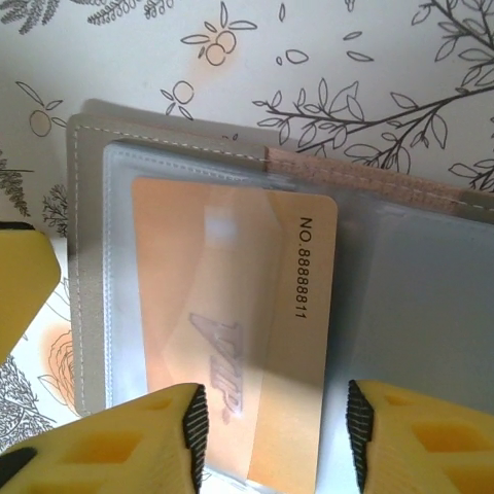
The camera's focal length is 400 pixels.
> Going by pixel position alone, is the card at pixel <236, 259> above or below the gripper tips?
Above
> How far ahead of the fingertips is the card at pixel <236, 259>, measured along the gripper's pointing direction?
Roughly 1.6 centimeters
